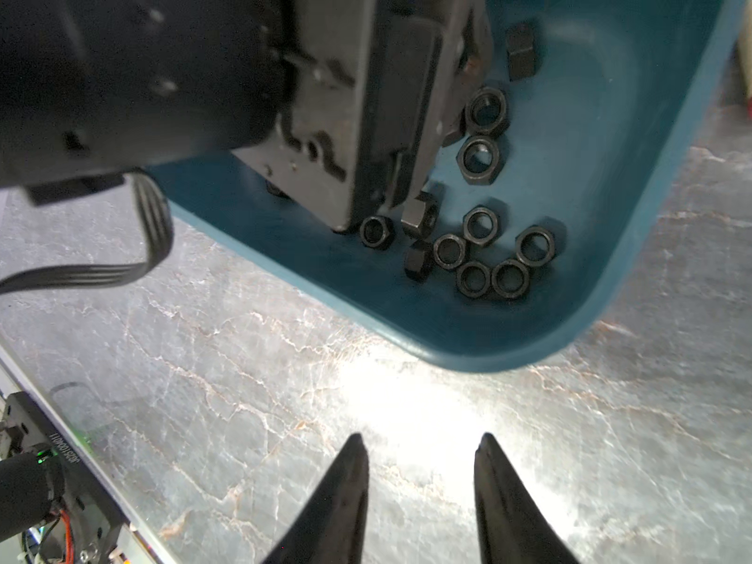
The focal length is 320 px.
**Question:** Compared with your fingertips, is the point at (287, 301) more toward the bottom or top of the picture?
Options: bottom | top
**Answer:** top

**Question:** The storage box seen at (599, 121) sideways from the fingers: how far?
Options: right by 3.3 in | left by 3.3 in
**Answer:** right by 3.3 in

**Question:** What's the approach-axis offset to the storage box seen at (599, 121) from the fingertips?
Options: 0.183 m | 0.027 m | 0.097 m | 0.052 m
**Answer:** 0.097 m

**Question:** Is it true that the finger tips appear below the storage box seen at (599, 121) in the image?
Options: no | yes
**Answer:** yes

